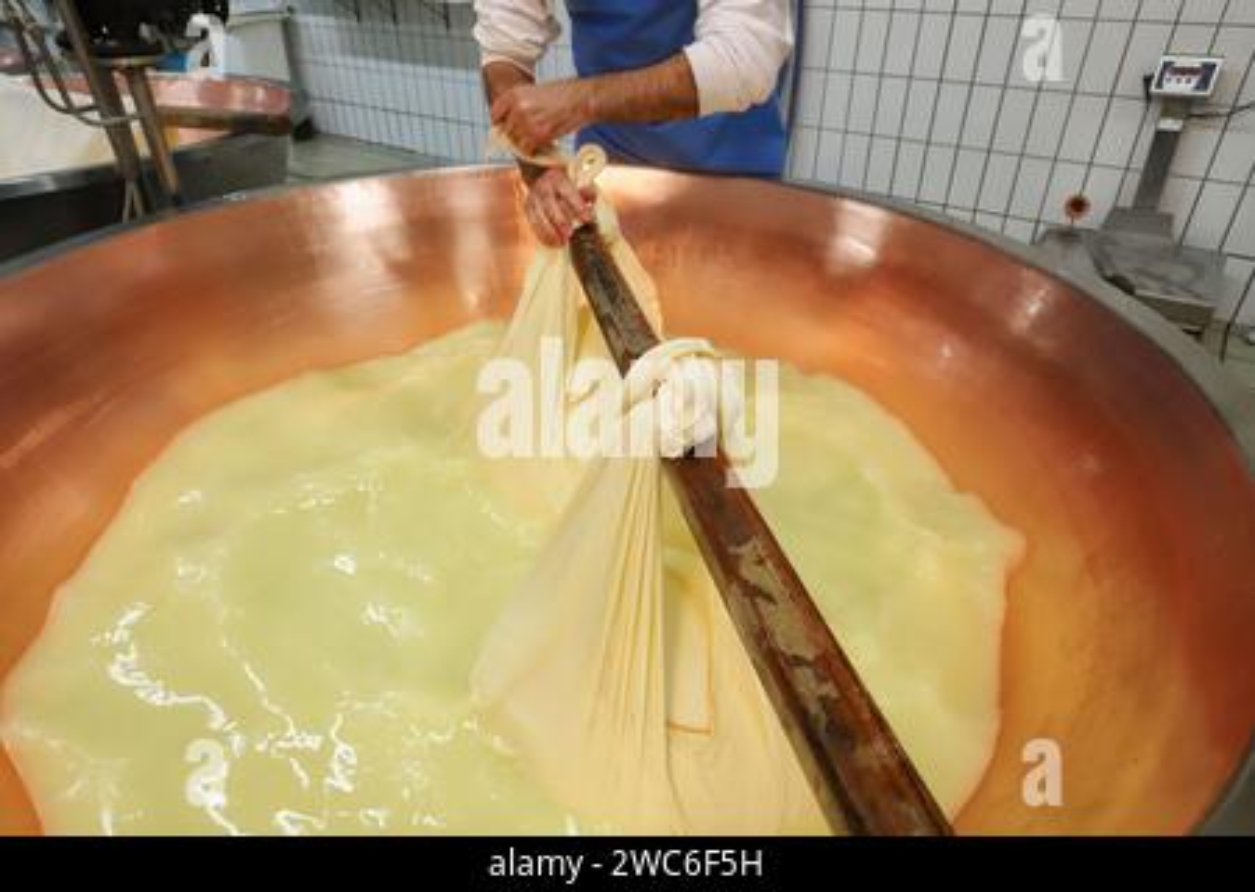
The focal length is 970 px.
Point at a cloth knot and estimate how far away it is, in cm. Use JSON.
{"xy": [679, 397], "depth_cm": 123.7}
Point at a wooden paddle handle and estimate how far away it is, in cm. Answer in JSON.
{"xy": [779, 617], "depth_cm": 103.7}
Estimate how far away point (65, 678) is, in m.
1.560
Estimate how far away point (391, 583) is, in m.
1.782
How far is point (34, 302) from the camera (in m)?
1.770
